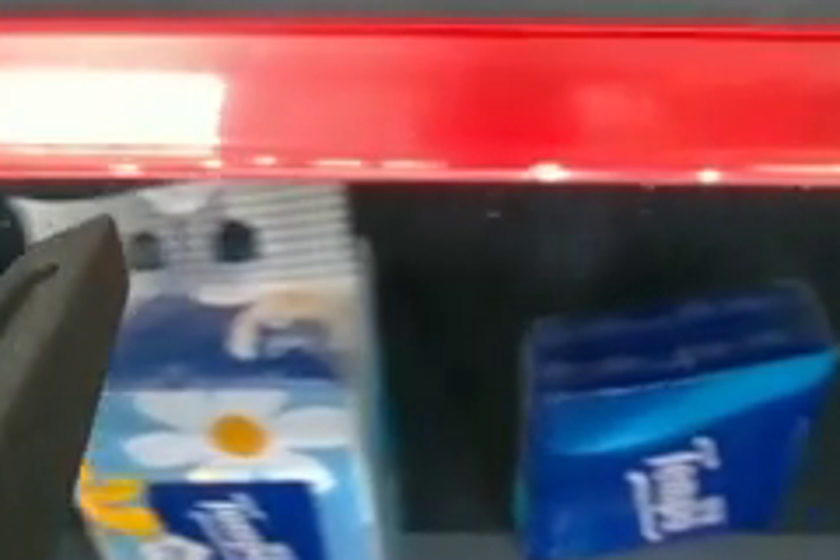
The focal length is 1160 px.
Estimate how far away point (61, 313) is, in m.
0.107
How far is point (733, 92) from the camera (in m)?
0.283
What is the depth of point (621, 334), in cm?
55.6
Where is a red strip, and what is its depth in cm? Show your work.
Position in the image: (474, 89)
Endpoints: (471, 178), (473, 24)
Apparent size = √((473 − 471)² + (178 − 24)²) = 154 px
Physical size ≈ 3.7 cm
Distance = focal length × physical size / apparent size = 1160 × 3.7 / 154 = 27.9 cm
